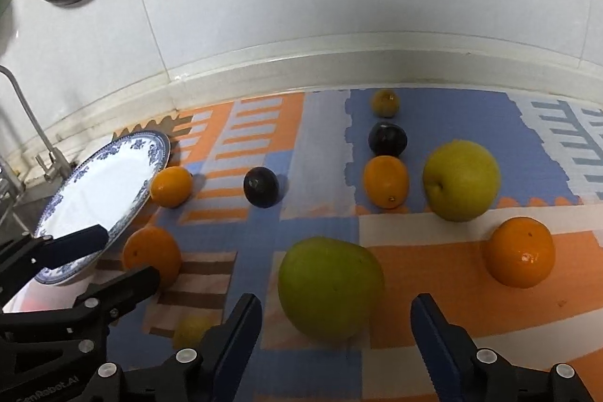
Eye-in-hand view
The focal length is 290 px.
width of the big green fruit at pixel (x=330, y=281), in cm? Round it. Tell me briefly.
4 centimeters or so.
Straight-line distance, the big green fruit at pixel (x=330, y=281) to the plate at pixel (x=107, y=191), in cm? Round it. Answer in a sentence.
It comes to 28 centimeters.
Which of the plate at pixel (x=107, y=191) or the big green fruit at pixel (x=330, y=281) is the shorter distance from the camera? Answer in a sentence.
The big green fruit sits closer.
